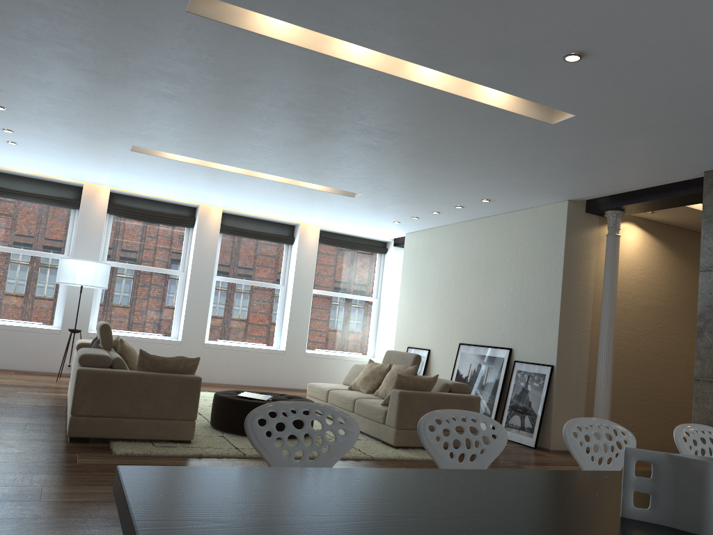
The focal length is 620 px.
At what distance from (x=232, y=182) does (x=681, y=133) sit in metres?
5.60

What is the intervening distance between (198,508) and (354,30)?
3.37 metres

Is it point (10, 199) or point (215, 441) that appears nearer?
point (215, 441)

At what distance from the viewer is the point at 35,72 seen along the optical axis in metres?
5.22

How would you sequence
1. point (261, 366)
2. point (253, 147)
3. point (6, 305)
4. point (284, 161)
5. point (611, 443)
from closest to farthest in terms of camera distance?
1. point (611, 443)
2. point (253, 147)
3. point (284, 161)
4. point (6, 305)
5. point (261, 366)

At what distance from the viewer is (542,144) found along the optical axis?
5.65m

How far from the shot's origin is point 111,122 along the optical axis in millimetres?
6396

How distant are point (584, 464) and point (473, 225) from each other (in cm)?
677

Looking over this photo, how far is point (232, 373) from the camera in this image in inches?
421

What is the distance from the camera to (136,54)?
4640mm

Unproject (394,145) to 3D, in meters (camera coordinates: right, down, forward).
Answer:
(0.38, -1.22, 6.14)

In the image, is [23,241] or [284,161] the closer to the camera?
[284,161]

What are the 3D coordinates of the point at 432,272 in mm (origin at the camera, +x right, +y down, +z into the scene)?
(1242, 86, 10151)

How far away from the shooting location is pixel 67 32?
4.39 metres

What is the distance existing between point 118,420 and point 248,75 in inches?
117

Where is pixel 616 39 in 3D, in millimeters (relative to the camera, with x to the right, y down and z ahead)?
(1546, -1355, 3670)

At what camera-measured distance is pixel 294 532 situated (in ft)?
3.66

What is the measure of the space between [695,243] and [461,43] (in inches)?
241

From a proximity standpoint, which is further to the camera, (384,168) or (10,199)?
(10,199)

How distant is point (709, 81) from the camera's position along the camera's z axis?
4.08 metres

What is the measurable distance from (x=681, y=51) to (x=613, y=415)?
16.9 ft

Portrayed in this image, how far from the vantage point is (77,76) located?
523 centimetres

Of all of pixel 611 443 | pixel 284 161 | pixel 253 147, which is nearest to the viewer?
pixel 611 443
